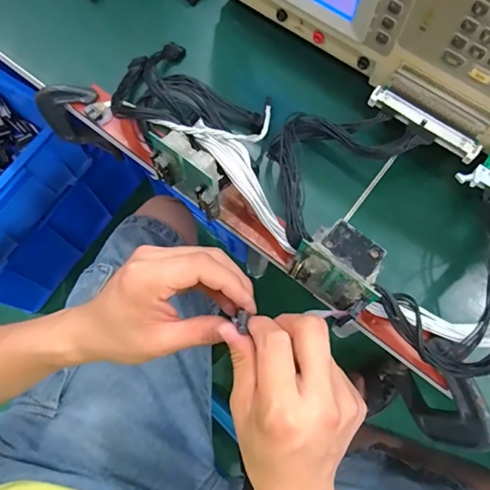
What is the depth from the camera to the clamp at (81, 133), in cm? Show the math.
Edge pixels: (37, 92), (122, 158)
Actual size parallel to the image plane ≈ 11.1 cm
Size in pixels = sqrt((122 - 37)^2 + (158 - 92)^2) = 108 px
Focal length ≈ 430 px
Distance = focal length * actual size / size in pixels = 430 * 11.1 / 108 = 44.2 cm
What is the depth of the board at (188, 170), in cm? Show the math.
Edge pixels: (146, 135), (219, 197)
Actual size parallel to the image plane ≈ 7.7 cm
Size in pixels = sqrt((219 - 146)^2 + (197 - 135)^2) = 96 px
Distance = focal length * actual size / size in pixels = 430 * 7.7 / 96 = 34.5 cm
